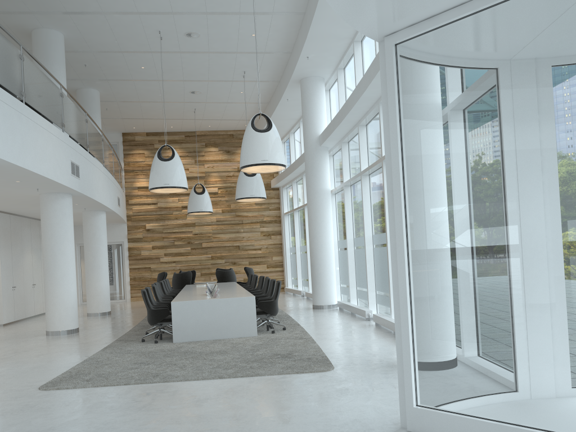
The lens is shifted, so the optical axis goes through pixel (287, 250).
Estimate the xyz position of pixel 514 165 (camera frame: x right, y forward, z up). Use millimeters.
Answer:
(1504, 3313, 564)

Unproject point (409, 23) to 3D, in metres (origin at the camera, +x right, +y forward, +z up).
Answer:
(0.91, 3.75, 1.71)

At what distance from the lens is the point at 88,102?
576 inches

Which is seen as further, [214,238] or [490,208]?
[214,238]

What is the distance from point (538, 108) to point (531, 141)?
8.1 inches

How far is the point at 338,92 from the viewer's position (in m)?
12.5

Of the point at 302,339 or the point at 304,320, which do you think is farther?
the point at 304,320

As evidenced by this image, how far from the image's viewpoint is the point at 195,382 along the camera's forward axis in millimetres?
5922

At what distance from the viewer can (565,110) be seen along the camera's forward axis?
3.09 meters

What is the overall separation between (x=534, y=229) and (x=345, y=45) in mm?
9278

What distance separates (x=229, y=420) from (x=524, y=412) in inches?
95.0

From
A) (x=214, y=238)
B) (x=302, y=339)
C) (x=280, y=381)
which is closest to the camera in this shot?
(x=280, y=381)

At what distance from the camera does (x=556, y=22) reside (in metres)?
3.11

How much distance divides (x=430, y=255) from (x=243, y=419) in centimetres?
219

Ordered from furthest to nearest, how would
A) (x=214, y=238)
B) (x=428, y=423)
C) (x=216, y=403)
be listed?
1. (x=214, y=238)
2. (x=216, y=403)
3. (x=428, y=423)

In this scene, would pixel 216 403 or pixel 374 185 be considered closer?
pixel 216 403

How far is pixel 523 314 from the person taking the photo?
10.8 feet

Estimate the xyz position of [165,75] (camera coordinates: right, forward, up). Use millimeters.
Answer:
(-3439, 14020, 4916)

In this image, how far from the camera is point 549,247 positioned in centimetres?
317

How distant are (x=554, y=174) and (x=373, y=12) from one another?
1.67 metres

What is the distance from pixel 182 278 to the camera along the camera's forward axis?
15752 millimetres

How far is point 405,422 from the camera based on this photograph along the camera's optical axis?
3982 mm

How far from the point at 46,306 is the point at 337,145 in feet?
25.9
